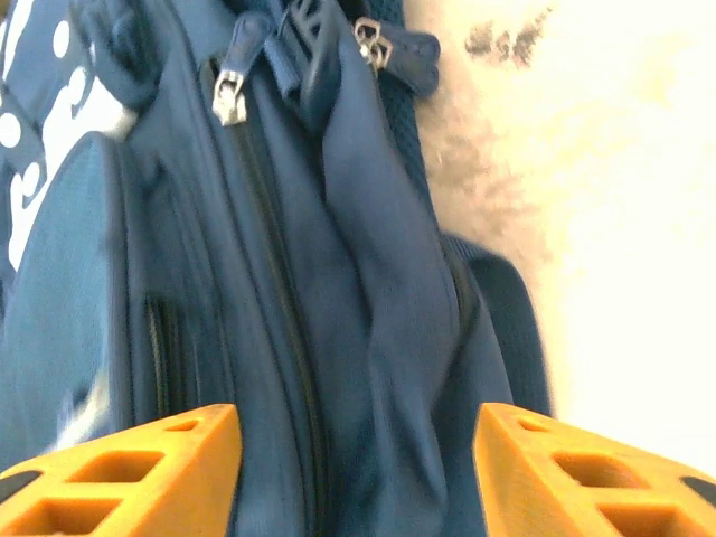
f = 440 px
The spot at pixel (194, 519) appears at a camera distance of 7 cm.
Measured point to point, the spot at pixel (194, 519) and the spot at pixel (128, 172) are 11 cm apart.
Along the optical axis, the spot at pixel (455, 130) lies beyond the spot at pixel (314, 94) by 5 cm.
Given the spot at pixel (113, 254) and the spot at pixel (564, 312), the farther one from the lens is the spot at pixel (564, 312).
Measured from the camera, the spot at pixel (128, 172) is 14 cm away.
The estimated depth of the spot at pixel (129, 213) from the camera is 13 cm.
